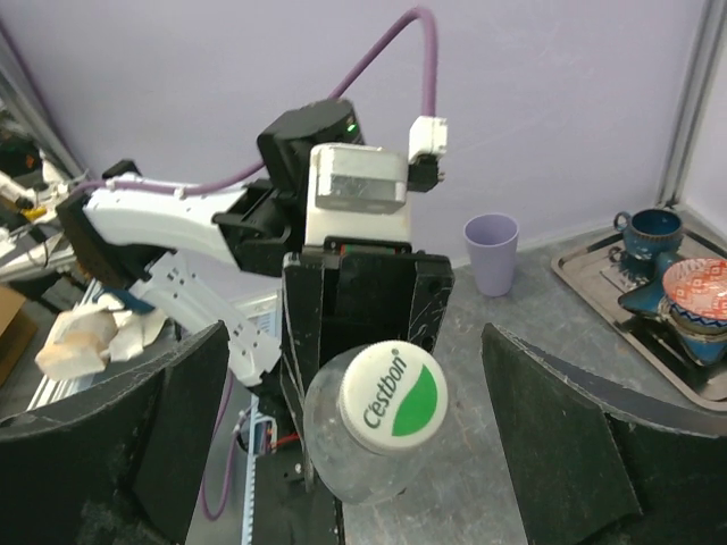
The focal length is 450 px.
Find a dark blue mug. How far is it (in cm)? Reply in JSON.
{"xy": [652, 232], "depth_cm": 74.9}
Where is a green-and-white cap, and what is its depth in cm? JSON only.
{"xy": [392, 396], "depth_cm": 12.7}
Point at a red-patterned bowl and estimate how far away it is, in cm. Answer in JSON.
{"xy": [695, 283], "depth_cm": 65.1}
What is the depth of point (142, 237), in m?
0.436
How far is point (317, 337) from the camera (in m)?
0.239
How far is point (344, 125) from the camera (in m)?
0.273
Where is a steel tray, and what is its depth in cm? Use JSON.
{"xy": [592, 269], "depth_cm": 76.8}
